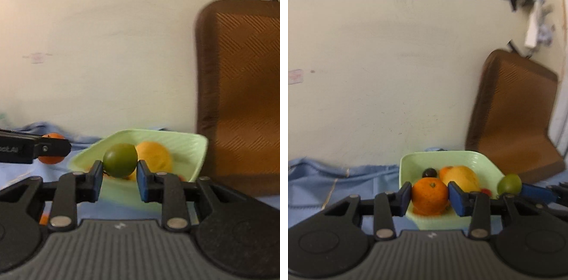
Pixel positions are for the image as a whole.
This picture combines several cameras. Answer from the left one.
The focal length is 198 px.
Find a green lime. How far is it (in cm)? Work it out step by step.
Position in the image: (119, 160)
Endpoints: (119, 143), (119, 177)
Size in the image = 177 − 143 = 34 px
Physical size ≈ 2.5 cm
Depth = focal length × physical size ÷ size in the image = 198 × 2.5 ÷ 34 = 14.6 cm
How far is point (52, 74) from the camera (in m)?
0.406
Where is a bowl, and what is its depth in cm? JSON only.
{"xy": [192, 145], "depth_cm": 30.3}
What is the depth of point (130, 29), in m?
0.319
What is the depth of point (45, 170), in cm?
32.9
